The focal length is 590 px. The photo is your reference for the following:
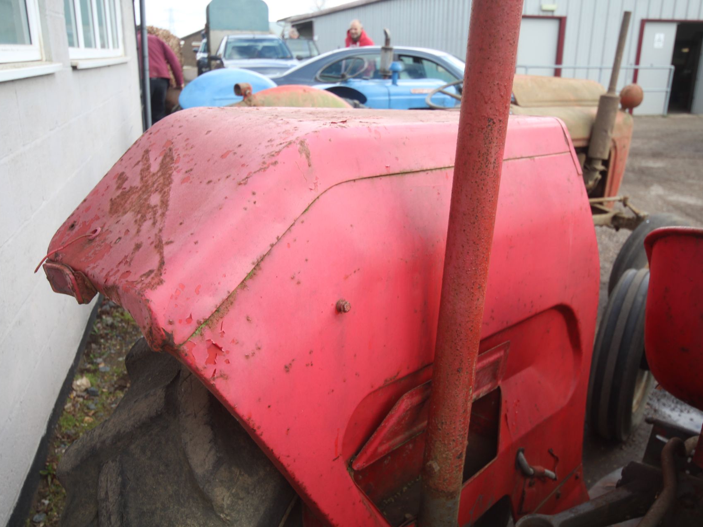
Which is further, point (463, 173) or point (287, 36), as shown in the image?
point (287, 36)

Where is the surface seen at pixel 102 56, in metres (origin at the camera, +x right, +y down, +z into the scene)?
(-2.06, -1.71, 4.89)

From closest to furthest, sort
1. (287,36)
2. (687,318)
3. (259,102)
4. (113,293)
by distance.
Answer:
(113,293) < (687,318) < (259,102) < (287,36)

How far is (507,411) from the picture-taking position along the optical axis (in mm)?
1494

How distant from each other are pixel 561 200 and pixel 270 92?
2216 mm

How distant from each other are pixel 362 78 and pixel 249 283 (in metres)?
6.00

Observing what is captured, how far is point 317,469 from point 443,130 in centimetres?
76

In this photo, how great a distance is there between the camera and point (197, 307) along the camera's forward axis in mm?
848

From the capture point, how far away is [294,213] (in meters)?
0.96

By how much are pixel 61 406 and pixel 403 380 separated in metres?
2.23

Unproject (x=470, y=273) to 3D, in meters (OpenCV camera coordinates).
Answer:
(0.21, 0.02, 1.03)

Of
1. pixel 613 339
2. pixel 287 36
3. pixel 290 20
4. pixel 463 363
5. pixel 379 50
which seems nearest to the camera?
pixel 463 363

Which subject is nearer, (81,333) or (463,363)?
(463,363)

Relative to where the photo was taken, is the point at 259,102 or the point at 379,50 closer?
the point at 259,102

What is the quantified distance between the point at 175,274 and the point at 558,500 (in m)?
1.47

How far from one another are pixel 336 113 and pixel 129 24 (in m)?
5.76

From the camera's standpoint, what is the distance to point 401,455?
131 cm

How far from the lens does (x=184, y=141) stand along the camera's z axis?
1194 millimetres

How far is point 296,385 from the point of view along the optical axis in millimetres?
960

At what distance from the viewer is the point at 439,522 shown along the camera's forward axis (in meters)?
1.15

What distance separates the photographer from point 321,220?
3.25 feet

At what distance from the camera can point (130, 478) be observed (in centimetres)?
111

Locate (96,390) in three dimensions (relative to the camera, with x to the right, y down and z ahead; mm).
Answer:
(-1303, 651, 3020)
